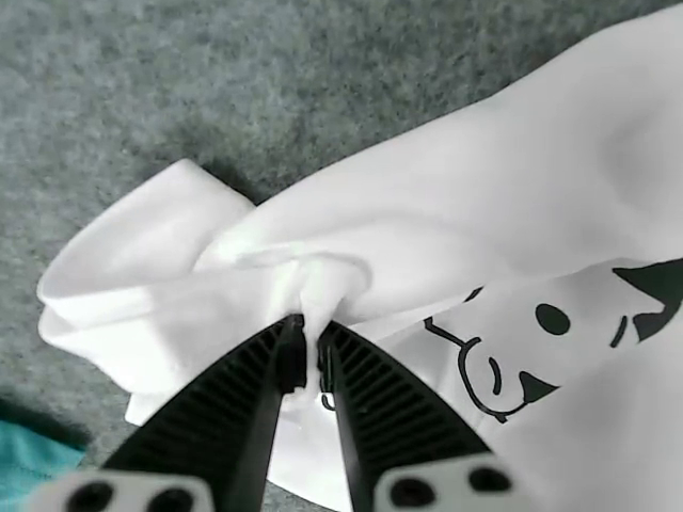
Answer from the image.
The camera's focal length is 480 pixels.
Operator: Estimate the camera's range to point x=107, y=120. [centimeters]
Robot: about 12.2 centimeters
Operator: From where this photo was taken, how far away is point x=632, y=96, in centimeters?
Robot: about 10.7 centimeters
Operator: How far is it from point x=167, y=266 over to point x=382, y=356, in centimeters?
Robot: about 6.0 centimeters
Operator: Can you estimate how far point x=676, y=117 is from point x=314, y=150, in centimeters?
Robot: about 8.3 centimeters
